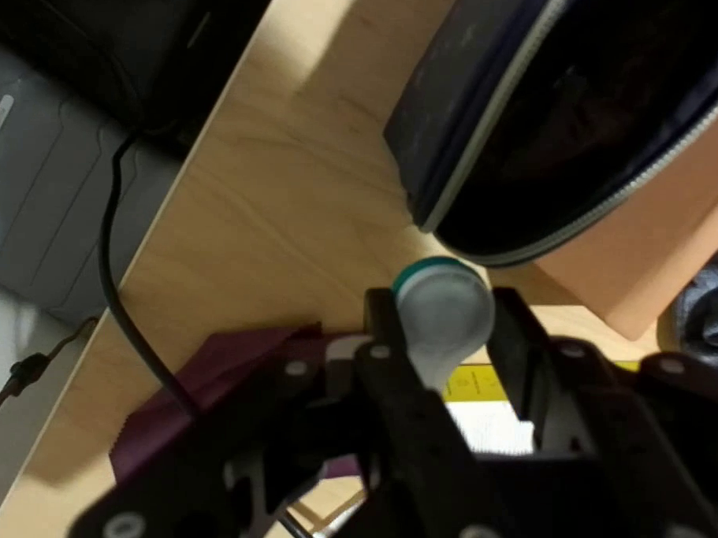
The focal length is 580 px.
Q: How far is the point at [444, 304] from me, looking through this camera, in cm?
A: 16.7 centimeters
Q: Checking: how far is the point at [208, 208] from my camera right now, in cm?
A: 26.8 centimeters
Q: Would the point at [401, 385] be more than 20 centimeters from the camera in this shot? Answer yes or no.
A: no
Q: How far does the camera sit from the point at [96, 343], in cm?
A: 29.6 centimeters
